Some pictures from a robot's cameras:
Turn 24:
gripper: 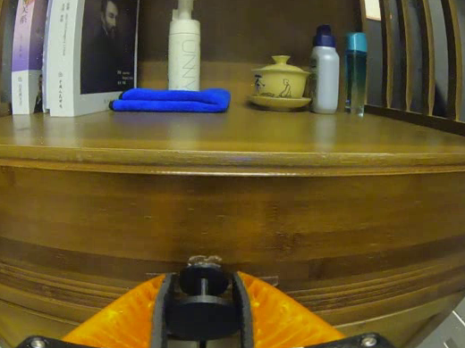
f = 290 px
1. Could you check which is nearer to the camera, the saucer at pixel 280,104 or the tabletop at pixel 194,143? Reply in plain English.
From the camera's viewpoint, the closer of the saucer at pixel 280,104 and the tabletop at pixel 194,143 is the tabletop.
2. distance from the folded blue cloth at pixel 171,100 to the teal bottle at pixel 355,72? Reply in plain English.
A string stretched from the folded blue cloth at pixel 171,100 to the teal bottle at pixel 355,72 would measure 269mm.
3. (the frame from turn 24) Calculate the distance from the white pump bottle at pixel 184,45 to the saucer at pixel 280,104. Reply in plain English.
The saucer at pixel 280,104 lies at a distance from the white pump bottle at pixel 184,45 of about 151mm.
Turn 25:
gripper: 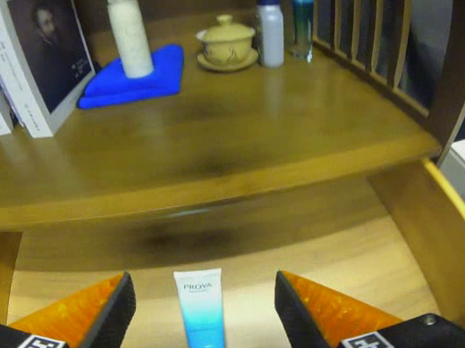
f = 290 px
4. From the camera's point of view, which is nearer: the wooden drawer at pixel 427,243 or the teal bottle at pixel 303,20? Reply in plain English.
The nearer to the camera, of the wooden drawer at pixel 427,243 and the teal bottle at pixel 303,20, is the wooden drawer.
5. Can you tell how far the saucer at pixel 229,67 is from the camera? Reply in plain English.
In this image, the depth of the saucer at pixel 229,67 is roughly 364mm.
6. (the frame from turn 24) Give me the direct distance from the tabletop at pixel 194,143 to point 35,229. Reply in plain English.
Taking depth into account, the tabletop at pixel 194,143 and point 35,229 are 110mm apart.
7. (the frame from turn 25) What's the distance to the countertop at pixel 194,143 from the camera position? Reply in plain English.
Along the camera's viewing axis, the countertop at pixel 194,143 is 270mm out.
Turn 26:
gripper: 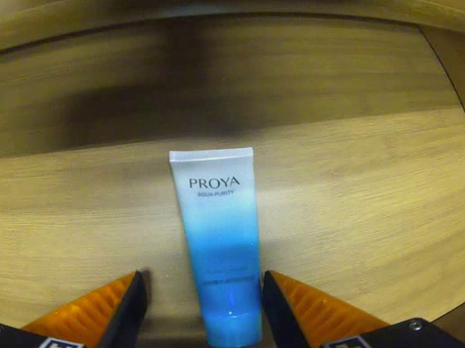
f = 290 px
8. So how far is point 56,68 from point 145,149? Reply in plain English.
The vector from point 56,68 to point 145,149 has a length of 102mm.
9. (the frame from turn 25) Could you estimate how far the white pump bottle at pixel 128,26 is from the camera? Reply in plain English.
The white pump bottle at pixel 128,26 has a depth from the camera of 308mm.
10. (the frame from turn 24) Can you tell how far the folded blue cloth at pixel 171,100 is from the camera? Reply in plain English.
The folded blue cloth at pixel 171,100 has a depth from the camera of 321mm.
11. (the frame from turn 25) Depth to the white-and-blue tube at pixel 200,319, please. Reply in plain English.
The scene depth at the white-and-blue tube at pixel 200,319 is 232mm.
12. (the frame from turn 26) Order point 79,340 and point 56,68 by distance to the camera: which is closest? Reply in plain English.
Of point 56,68 and point 79,340, the one nearer the lens is point 79,340.
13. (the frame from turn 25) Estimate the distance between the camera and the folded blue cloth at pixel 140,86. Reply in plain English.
Measured from the camera, the folded blue cloth at pixel 140,86 is 334mm away.
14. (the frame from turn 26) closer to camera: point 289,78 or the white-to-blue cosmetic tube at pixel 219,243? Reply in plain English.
Out of point 289,78 and the white-to-blue cosmetic tube at pixel 219,243, closest to the camera is the white-to-blue cosmetic tube at pixel 219,243.
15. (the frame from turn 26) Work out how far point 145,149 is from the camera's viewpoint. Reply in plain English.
The camera is separated from point 145,149 by 166mm.
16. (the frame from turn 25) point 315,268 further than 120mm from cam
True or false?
true
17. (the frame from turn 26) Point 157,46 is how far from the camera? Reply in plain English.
Relative to the camera, point 157,46 sits at a depth of 179mm.
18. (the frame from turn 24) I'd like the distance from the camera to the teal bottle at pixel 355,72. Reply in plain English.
From the look of it, the teal bottle at pixel 355,72 is 379mm from the camera.
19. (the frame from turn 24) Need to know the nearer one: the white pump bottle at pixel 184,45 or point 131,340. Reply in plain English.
Of the white pump bottle at pixel 184,45 and point 131,340, the one in front from the camera's view is point 131,340.
